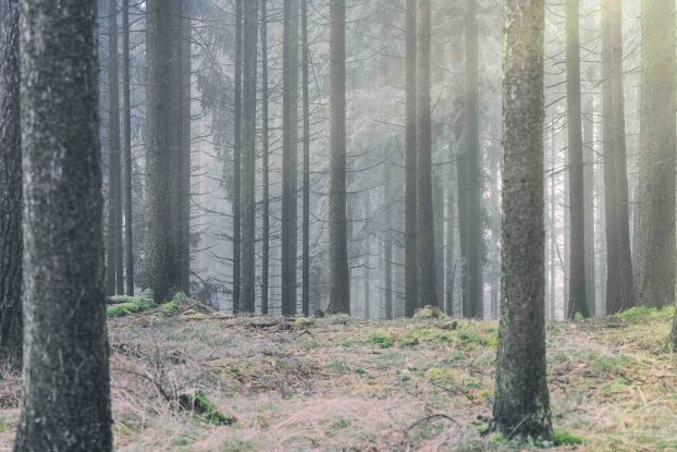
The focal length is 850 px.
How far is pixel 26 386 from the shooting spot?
3.87 meters

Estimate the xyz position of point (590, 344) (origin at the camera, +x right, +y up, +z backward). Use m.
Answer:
(2.81, -1.33, -9.77)

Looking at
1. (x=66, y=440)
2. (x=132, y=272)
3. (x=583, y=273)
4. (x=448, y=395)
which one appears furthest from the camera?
(x=132, y=272)

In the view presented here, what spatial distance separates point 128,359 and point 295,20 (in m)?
18.3

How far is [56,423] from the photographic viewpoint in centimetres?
380

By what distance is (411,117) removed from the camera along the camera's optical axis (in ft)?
59.6

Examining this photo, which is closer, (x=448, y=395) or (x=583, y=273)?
(x=448, y=395)

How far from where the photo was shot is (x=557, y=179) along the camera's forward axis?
55.2 meters

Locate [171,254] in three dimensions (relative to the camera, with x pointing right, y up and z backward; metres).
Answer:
(-2.99, -0.50, -15.12)

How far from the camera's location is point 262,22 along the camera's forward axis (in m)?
24.5

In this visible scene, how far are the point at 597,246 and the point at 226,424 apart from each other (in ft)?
175

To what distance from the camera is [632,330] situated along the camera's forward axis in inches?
454

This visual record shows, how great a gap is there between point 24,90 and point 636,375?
20.6 feet

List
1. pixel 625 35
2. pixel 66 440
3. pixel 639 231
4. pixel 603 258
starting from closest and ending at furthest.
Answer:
pixel 66 440
pixel 639 231
pixel 625 35
pixel 603 258

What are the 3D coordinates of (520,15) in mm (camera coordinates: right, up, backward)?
(1133, 1312, -5531)

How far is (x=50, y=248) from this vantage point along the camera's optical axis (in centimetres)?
381

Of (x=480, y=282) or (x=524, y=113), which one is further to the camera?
(x=480, y=282)

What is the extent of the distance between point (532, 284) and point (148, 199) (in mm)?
10549

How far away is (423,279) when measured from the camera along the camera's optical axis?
1810 centimetres

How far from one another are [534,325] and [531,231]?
0.59m

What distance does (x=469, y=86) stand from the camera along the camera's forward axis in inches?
862

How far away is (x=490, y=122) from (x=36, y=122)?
2515cm
